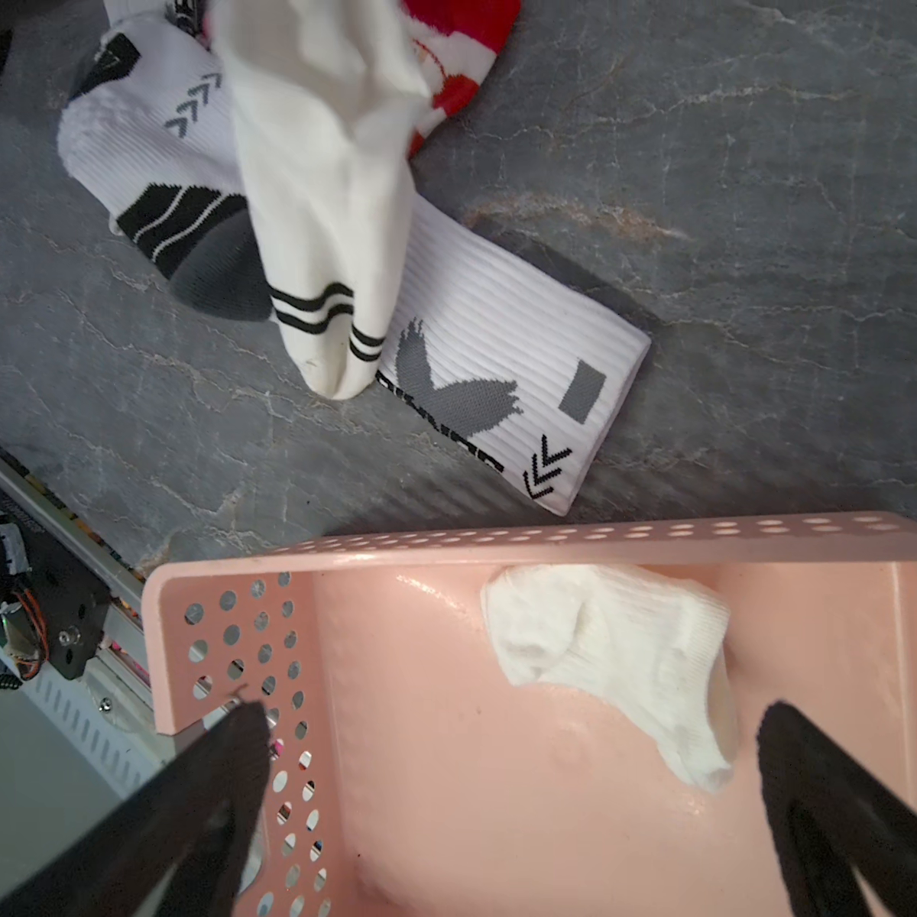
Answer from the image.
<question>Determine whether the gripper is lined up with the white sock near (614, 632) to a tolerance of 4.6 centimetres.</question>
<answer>no</answer>
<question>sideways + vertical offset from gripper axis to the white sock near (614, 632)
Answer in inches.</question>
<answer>1.6 inches to the right; 2.4 inches down</answer>
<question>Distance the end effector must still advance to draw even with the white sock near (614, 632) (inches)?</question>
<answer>3.3 inches</answer>
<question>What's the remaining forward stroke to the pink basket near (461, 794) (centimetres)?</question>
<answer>9.3 centimetres</answer>
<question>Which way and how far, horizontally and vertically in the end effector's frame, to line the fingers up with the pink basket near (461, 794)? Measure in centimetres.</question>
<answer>2.4 centimetres to the left; 16.9 centimetres down</answer>
